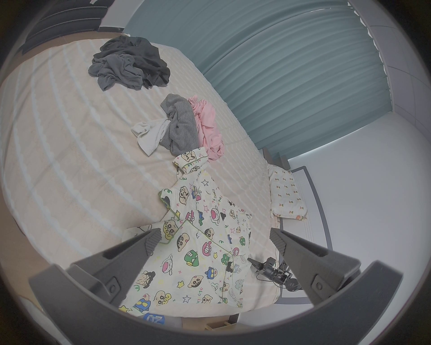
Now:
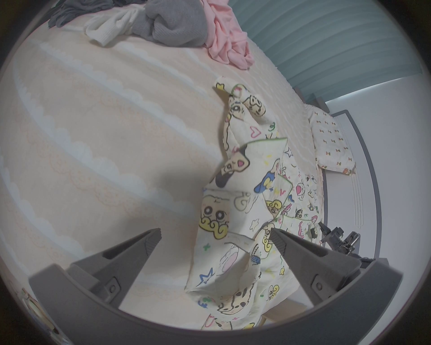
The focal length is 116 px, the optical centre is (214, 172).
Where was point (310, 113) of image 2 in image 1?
[271, 172]
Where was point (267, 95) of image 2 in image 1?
[228, 174]
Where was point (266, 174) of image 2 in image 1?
[210, 226]
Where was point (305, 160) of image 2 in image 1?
[254, 213]
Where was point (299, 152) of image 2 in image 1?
[248, 208]
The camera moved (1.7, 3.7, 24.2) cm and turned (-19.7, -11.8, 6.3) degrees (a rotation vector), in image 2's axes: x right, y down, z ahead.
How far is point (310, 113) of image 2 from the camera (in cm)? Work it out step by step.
Same point in image 1: (271, 172)
Lens distortion: too large to triangulate
Depth by eye: about 75.7 cm
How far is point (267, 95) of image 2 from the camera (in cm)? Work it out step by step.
Same point in image 1: (228, 174)
Lens distortion: too large to triangulate
Depth by eye: about 30.4 cm
